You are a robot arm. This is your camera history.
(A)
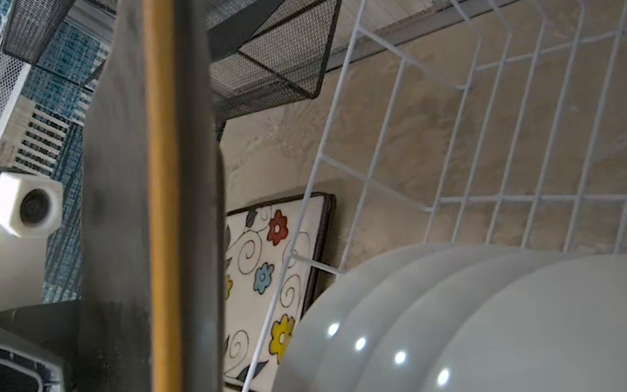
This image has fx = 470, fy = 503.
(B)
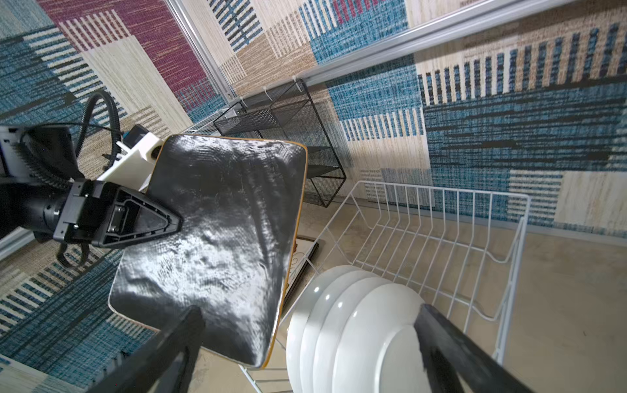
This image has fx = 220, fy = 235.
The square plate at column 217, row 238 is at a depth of 24.0 cm.
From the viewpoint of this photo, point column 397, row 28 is 39.1 cm away.
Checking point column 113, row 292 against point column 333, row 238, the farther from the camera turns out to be point column 333, row 238.
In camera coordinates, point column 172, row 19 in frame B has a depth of 68.3 cm.
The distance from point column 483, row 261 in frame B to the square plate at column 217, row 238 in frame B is 47.8 cm.
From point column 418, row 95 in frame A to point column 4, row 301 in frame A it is 42.8 cm.
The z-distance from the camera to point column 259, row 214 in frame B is 23.2 cm.
